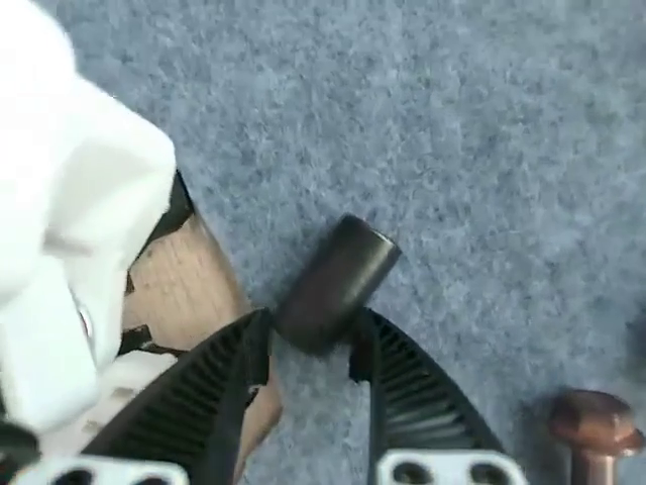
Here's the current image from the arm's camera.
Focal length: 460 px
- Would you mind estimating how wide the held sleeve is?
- ~0.8 in
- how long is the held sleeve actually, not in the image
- ~1.5 in
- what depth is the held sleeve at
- ~4.8 in
